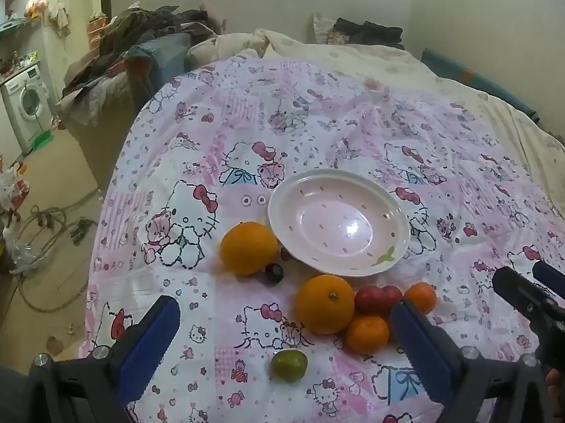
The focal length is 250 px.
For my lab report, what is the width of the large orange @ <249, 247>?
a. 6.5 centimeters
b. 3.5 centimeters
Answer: a.
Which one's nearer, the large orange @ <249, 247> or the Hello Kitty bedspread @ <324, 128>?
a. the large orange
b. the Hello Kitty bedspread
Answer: a.
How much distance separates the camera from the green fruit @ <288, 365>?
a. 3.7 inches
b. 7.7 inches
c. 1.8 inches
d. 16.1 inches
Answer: b.
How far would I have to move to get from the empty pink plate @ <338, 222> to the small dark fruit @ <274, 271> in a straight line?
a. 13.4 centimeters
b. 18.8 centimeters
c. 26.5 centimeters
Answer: a.
